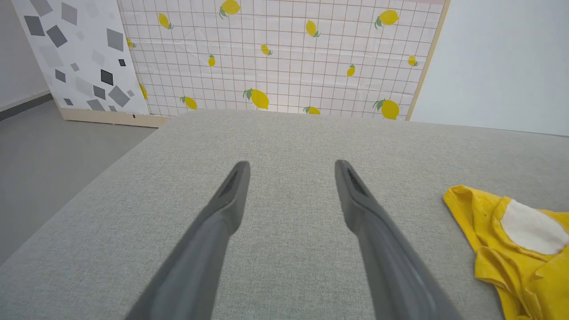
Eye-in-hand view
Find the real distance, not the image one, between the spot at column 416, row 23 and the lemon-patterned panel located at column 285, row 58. 49.7 cm.
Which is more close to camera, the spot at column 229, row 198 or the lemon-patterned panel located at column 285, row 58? The spot at column 229, row 198.
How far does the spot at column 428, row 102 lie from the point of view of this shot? 108.1 cm.
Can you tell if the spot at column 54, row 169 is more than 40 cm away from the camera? Yes.
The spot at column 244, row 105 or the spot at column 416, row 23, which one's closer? The spot at column 416, row 23.
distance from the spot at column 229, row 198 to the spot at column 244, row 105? 96.7 cm.
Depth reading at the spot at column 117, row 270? 19.2 cm.
